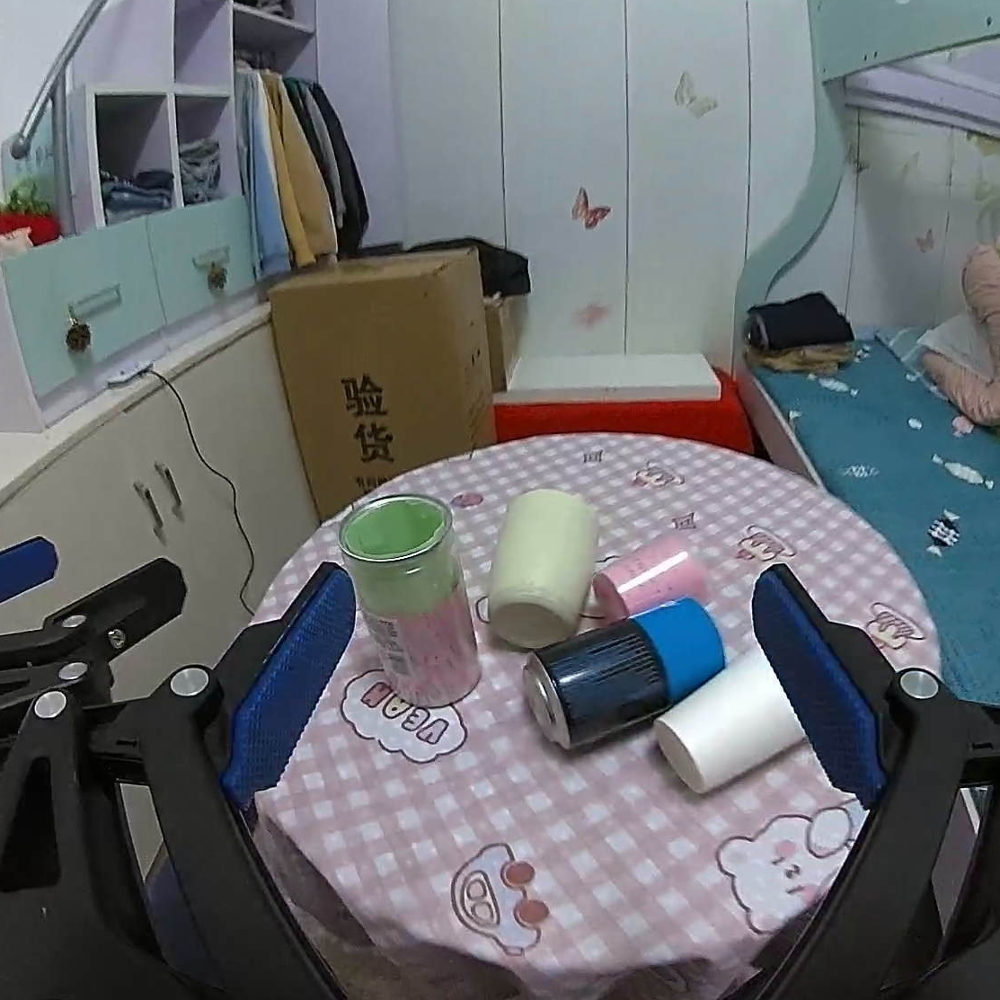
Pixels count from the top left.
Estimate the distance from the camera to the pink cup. Around 367 millimeters.
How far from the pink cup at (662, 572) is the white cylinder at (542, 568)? Around 83 millimeters.
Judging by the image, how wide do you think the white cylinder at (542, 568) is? Around 68 millimeters.
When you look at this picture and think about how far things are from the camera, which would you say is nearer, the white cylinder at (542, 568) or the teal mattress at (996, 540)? The white cylinder.
